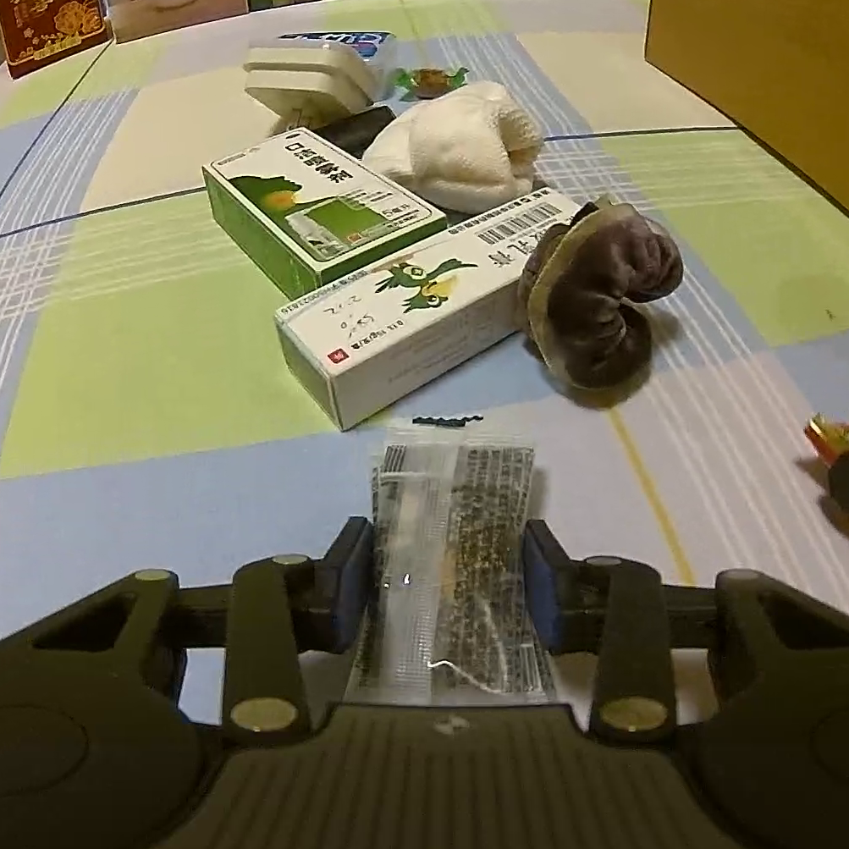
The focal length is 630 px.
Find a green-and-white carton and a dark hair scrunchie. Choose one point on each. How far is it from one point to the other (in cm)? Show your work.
Green-and-white carton: at (393, 327), depth ≈ 19.1 cm
Dark hair scrunchie: at (604, 261), depth ≈ 17.8 cm
Gap across the image ≈ 6.5 cm
Depth gap = 19.1 − 17.8 = 1.3 cm
Total distance = √(gap across the image² + depth gap²) = √(6.5² + 1.3²) = 6.6 cm
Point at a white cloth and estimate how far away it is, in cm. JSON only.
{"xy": [468, 146], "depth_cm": 23.6}
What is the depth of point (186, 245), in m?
0.267
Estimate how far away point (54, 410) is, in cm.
20.3
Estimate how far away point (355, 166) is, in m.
0.254
